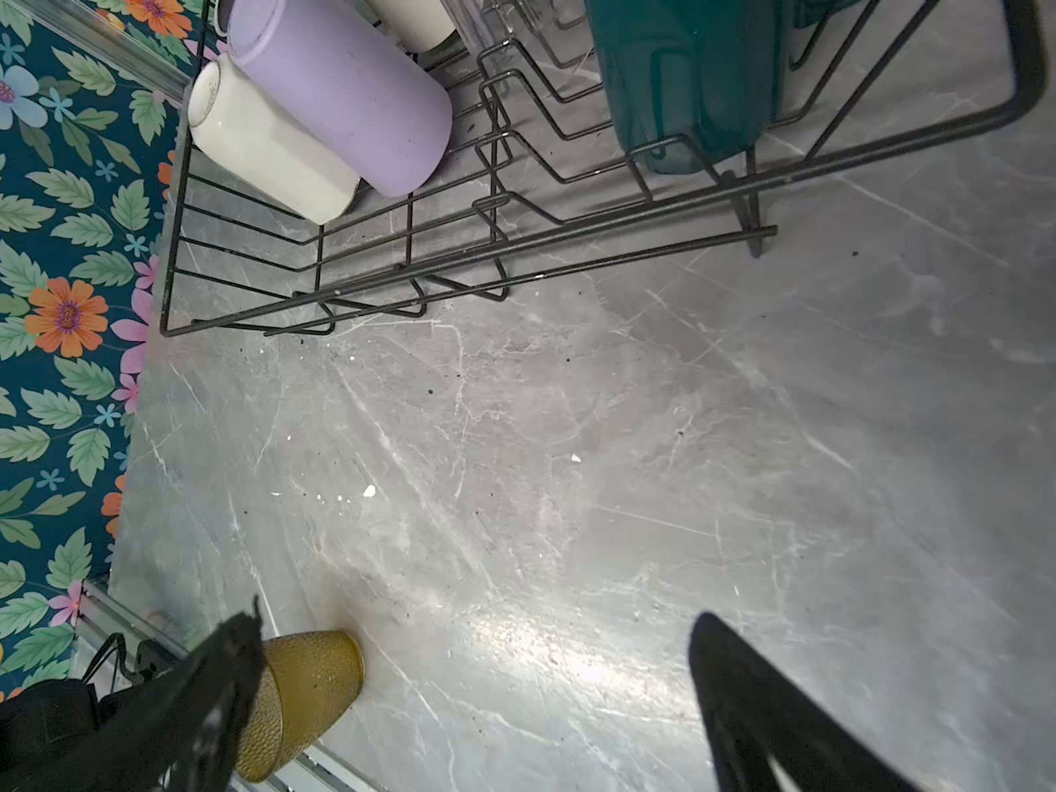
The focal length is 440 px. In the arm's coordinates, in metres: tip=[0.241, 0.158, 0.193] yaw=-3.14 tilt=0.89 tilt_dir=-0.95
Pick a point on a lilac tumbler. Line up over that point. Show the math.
Lilac tumbler: at (318, 59)
Where the gripper would land: (659, 545)
Gap right in the picture ≈ -0.129 m
Gap up in the picture ≈ 0.251 m
Picture right, in the arm's axes = (cos(yaw), sin(yaw)) = (cos(-3.14), sin(-3.14)) = (-1.000, -0.002)
Picture up, in the arm's axes = (-sin(yaw), cos(yaw)) = (0.002, -1.000)
Move = gap right * picture right + gap up * picture up = -0.129 * (-1.000, -0.002) + 0.251 * (0.002, -1.000) = (0.130, -0.251) m
Goal = tip + move = (0.241, 0.158) + (0.130, -0.251) = (0.371, -0.093) m
Length of the move = sqrt(0.130^2 + (-0.251)^2) = 0.283 m
Lined up before moving (within 0.02 m)? 0.283 >= 0.02, so no
